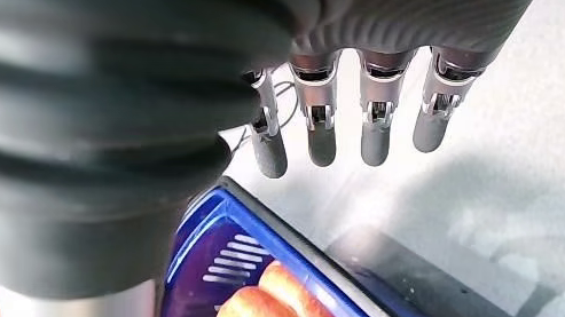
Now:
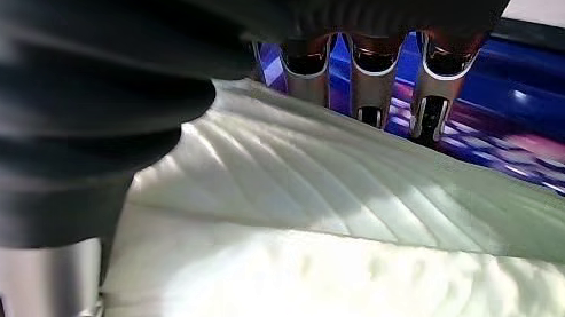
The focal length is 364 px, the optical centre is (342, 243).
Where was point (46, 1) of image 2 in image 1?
on the gripper
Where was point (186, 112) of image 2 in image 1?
on the gripper
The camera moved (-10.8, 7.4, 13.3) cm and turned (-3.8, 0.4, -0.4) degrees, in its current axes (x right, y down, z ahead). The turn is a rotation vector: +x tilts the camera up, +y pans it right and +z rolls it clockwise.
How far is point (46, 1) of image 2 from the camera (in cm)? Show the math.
Same point in image 1: it moves with the camera, so can't triangulate
Estimated depth ≈ 4.2 cm
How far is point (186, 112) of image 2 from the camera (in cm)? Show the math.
Same point in image 1: it moves with the camera, so can't triangulate
Estimated depth ≈ 6.0 cm
